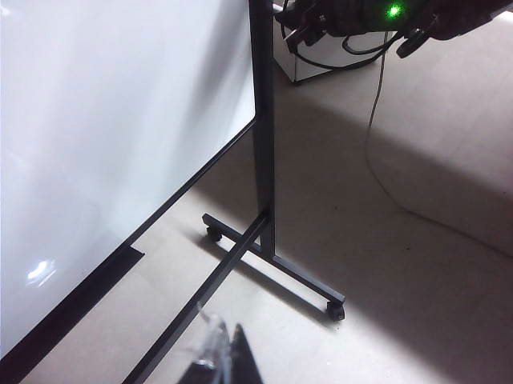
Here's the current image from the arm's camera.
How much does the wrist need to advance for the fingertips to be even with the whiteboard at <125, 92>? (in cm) Approx. 32.8cm.
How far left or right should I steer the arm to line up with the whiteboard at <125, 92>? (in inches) It comes to 5.6in left.
